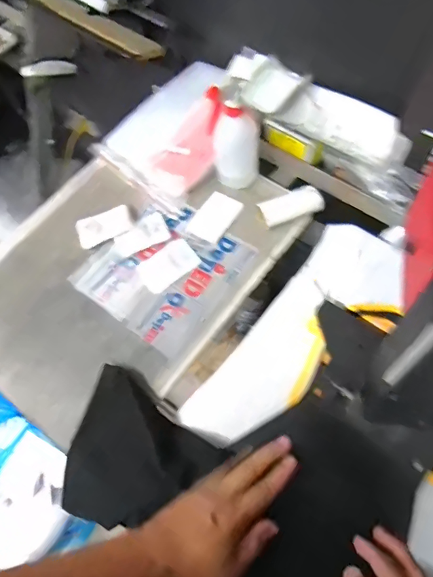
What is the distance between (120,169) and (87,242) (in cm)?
15.7

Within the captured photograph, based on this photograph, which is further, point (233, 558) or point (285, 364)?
point (285, 364)

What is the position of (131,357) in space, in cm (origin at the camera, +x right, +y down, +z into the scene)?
(-13.1, 10.6, 68.0)

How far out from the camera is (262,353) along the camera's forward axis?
66.8 centimetres

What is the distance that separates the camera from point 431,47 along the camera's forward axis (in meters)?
0.638

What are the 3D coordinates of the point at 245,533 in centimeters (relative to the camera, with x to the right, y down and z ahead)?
(2.8, 23.9, 43.1)

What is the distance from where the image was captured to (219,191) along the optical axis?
831mm

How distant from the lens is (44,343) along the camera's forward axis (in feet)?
2.282

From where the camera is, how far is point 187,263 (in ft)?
2.430

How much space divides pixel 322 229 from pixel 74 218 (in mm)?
442

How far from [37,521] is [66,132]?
116.7cm

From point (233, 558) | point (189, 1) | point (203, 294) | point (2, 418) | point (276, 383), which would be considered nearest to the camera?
point (233, 558)

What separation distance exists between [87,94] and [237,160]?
0.906 m

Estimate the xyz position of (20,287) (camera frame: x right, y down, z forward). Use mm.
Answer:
(-333, -2, 751)

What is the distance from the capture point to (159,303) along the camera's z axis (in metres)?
0.715

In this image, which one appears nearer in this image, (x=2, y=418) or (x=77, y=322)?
(x=77, y=322)

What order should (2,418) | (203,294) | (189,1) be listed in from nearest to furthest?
(203,294) < (189,1) < (2,418)

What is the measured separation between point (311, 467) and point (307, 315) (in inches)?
8.77

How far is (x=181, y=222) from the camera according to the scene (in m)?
0.777

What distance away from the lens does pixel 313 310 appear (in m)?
0.666

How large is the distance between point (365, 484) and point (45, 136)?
44.80 inches

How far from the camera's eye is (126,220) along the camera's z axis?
30.68 inches

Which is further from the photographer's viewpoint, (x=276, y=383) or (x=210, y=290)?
(x=210, y=290)
